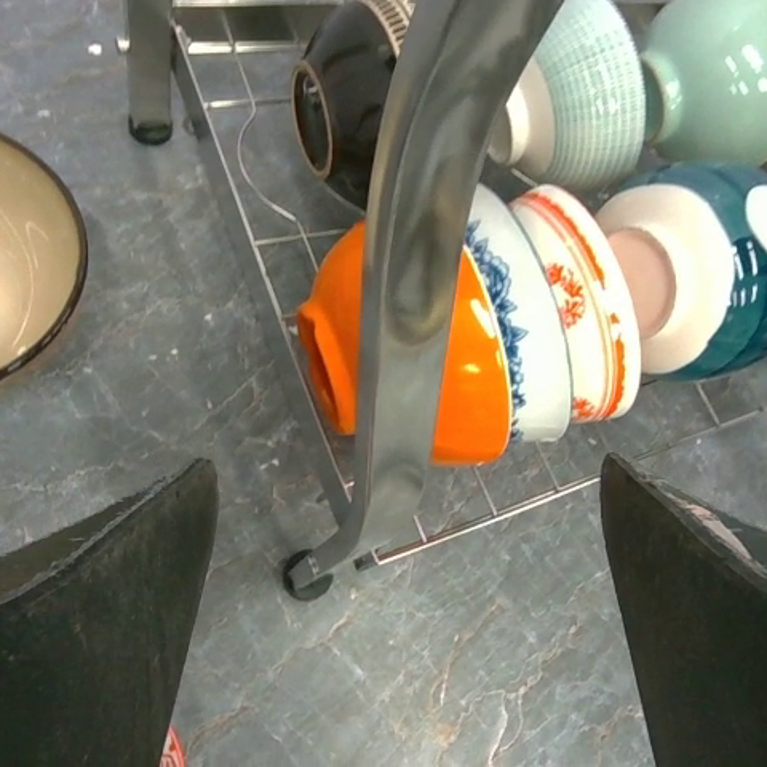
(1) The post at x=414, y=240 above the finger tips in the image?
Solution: yep
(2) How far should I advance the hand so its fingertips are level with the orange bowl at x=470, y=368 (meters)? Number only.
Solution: 0.078
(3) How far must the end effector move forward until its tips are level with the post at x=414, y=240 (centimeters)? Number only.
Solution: 3.0
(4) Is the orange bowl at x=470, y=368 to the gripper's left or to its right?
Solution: right
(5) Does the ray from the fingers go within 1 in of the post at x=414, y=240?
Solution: nope
